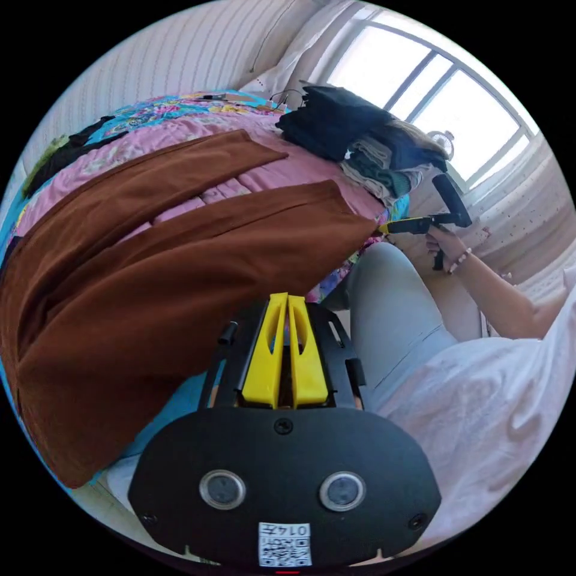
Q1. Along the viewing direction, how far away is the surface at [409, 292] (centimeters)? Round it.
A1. About 30 centimeters from the camera.

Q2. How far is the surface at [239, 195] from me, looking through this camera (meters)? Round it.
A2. 0.28 meters, roughly.

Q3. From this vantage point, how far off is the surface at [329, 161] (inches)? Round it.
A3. 21 inches, roughly.

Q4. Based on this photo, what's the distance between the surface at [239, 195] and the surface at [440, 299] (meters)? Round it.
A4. approx 1.54 meters

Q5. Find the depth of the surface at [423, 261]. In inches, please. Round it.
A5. That's 56 inches.

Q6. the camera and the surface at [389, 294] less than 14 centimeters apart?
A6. No.

